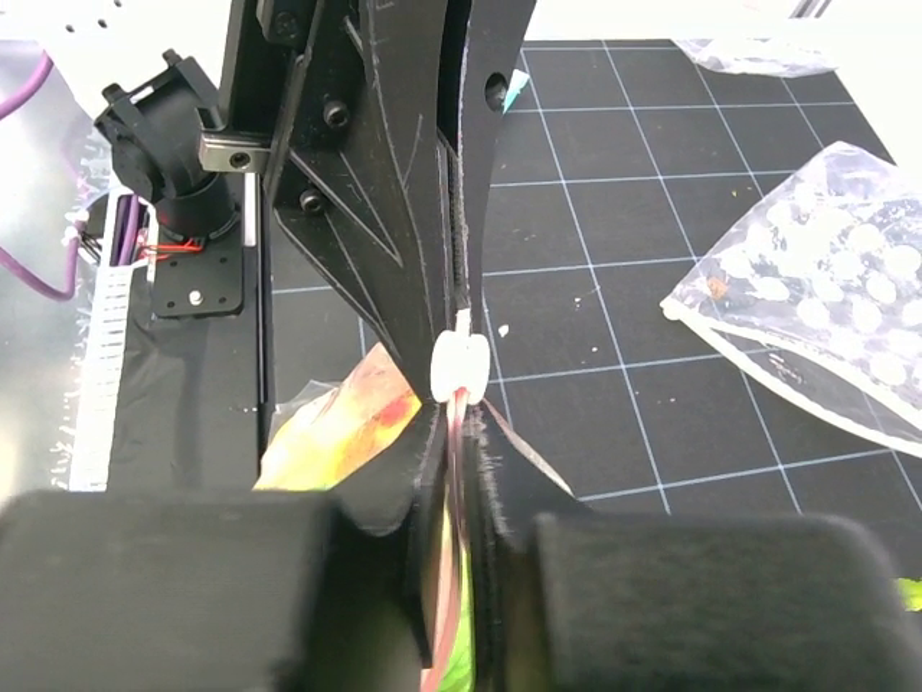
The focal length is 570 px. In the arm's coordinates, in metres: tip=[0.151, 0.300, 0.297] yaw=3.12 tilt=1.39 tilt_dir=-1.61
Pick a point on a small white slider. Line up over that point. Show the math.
Small white slider: pixel (461, 366)
Going straight down, the gripper lands at: (452, 413)
Gap right in the picture ≈ 0.000 m
Gap up in the picture ≈ 0.003 m
Picture right, in the arm's axes = (cos(yaw), sin(yaw)) = (cos(3.12), sin(3.12)) = (-1.000, 0.022)
Picture up, in the arm's axes = (-sin(yaw), cos(yaw)) = (-0.022, -1.000)
Move = gap right · picture right + gap up · picture up = 0.000 · (-1.000, 0.022) + 0.003 · (-0.022, -1.000) = (0.000, -0.003) m
Target = tip + move = (0.151, 0.300) + (0.000, -0.003) = (0.151, 0.297) m
Distance to move = √(0.000² + (-0.003)²) = 0.003 m
Lined up to begin with (within 0.02 m)? 0.003 < 0.02, so yes
